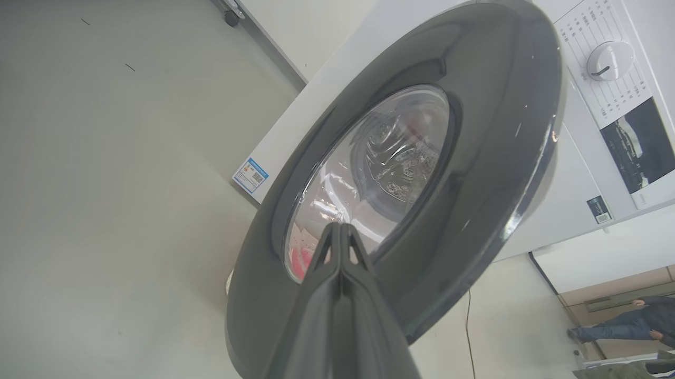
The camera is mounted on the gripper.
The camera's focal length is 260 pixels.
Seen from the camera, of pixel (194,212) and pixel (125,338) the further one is pixel (194,212).
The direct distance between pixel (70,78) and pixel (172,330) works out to 65.1 centimetres.
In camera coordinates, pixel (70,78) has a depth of 60.5 centimetres.
